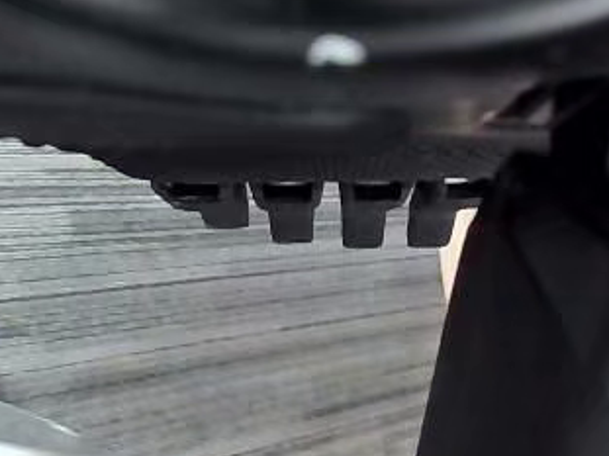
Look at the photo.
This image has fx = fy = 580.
I want to know how far the point at <235, 273> is from the point at <57, 306>. Answer in m. -> 0.18
how far away is the point at <382, 306> from the camera in this shot
Answer in m. -> 0.72
Tell me how far it is between the point at <382, 306> and the point at <443, 445>. Answer in m. -> 0.67
